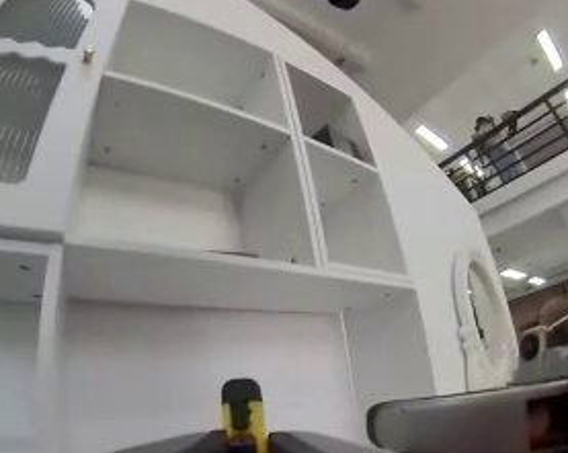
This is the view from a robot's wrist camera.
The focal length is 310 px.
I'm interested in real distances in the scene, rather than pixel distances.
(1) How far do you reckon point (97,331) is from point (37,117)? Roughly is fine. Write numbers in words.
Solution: fourteen inches
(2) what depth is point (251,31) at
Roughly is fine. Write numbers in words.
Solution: fifty inches
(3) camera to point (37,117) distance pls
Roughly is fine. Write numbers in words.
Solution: thirteen inches
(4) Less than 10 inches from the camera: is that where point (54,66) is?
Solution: no
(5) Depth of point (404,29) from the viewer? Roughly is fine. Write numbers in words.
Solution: one hundred forty-seven inches
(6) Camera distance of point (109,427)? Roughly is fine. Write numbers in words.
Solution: fifteen inches
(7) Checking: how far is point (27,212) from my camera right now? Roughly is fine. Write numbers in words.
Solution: ten inches
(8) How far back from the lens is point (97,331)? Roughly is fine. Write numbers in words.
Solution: seventeen inches
